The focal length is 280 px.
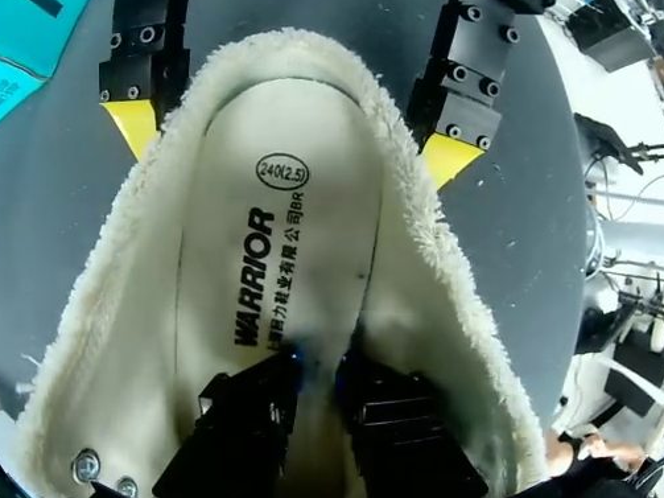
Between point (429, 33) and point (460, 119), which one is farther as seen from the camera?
point (429, 33)

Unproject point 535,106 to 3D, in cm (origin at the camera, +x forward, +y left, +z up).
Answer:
(11.5, -12.1, 8.4)

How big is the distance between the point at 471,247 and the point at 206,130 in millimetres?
122

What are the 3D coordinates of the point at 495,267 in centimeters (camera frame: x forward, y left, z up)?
(12.0, -8.1, -0.9)

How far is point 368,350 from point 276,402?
1.59 inches

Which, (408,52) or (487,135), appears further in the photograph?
(408,52)

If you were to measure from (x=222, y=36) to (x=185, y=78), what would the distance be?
0.061 m

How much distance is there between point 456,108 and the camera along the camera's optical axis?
6.6 cm

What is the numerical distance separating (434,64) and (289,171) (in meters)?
0.060

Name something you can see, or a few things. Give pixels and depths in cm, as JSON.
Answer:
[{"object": "insole", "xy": [285, 234], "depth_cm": 9.6}]

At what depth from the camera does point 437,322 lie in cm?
7.0

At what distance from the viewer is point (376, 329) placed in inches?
3.78

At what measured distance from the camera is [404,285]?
8.4 cm

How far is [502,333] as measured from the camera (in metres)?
0.124

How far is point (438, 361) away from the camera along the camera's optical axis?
7.1 centimetres

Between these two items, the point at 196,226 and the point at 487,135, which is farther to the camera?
the point at 196,226

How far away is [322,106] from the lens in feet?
0.294

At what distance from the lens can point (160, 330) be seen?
85 mm
